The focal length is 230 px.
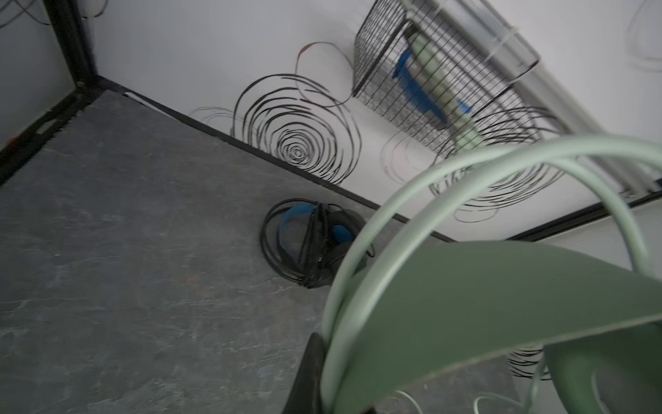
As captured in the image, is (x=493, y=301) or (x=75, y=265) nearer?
(x=493, y=301)

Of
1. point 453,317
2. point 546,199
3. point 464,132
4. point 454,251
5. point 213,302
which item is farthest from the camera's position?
point 546,199

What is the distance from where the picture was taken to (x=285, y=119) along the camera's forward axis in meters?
0.536

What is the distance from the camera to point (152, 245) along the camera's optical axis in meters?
0.370

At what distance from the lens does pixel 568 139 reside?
0.222 ft

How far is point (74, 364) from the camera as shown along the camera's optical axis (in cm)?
27.7

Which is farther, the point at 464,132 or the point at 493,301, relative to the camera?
the point at 464,132

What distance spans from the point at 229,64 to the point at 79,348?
1.543ft

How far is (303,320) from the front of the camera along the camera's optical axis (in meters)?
0.435

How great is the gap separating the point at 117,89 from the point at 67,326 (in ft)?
1.383

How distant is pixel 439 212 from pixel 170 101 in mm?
630

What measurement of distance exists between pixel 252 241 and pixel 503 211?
28.32 inches

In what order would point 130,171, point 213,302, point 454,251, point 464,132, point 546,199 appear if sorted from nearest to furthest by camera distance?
point 454,251
point 464,132
point 213,302
point 130,171
point 546,199

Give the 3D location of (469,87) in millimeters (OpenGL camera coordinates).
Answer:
(245, 197, -418)

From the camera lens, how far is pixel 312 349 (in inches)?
3.19

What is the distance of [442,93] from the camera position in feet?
0.873

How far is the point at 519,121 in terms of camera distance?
1.603ft

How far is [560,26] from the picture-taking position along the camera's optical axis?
35.7 cm

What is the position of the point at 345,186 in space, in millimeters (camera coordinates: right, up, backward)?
(42, 54, -682)

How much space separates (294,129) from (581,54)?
0.525 metres

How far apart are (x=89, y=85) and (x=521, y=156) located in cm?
69.2

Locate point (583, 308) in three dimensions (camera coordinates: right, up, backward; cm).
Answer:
(6.8, -2.5, -6.3)

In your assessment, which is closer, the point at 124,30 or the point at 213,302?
the point at 213,302
